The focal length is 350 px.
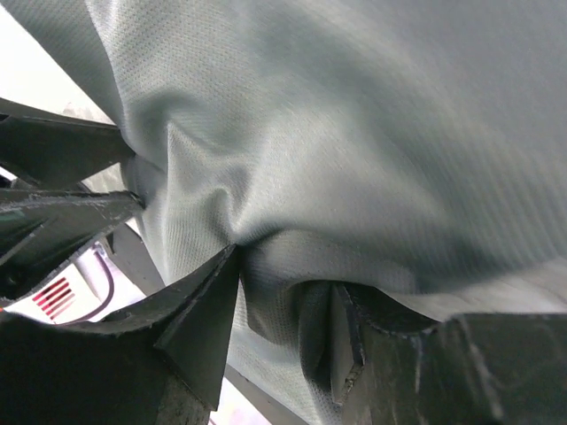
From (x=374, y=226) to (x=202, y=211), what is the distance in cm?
7.6

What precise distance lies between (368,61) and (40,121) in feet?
0.589

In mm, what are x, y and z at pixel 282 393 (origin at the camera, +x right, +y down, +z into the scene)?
(-4, 86, 163)

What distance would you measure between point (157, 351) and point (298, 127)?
0.226 ft

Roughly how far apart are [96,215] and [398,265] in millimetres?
142

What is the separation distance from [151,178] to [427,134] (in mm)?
147

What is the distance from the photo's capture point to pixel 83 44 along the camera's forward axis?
0.450 feet

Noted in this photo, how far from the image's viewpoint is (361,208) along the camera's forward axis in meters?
0.097

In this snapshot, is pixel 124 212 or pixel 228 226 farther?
pixel 124 212

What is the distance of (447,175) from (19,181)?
0.758 ft

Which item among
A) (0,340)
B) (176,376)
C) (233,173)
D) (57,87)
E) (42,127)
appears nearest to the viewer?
(0,340)

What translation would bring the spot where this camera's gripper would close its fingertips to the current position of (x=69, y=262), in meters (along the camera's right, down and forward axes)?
(-0.108, 0.008, 0.027)

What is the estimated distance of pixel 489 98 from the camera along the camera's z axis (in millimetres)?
73

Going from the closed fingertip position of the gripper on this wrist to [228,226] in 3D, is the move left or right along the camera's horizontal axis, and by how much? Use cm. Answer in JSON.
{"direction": "left", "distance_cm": 2.0}

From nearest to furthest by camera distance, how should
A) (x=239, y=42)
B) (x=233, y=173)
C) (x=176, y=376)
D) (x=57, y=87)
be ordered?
(x=176, y=376)
(x=239, y=42)
(x=233, y=173)
(x=57, y=87)

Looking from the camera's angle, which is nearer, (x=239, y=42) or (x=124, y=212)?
(x=239, y=42)

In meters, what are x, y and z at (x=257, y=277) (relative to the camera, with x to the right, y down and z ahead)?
(-0.013, 0.025, 0.132)

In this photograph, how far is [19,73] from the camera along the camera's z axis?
343mm

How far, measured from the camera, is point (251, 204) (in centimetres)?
12.2

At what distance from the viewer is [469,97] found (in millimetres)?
75

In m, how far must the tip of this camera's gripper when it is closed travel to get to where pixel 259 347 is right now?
0.042

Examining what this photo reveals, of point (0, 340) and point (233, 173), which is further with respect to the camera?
point (233, 173)

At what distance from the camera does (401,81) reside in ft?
0.259

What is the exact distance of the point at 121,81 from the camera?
0.124 meters

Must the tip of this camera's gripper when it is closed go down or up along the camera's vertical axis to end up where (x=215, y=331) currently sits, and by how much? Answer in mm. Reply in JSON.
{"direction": "down", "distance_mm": 19}

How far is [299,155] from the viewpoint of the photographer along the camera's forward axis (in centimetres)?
10.3

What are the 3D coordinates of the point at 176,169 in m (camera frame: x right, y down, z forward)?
(-0.047, -0.017, 0.145)
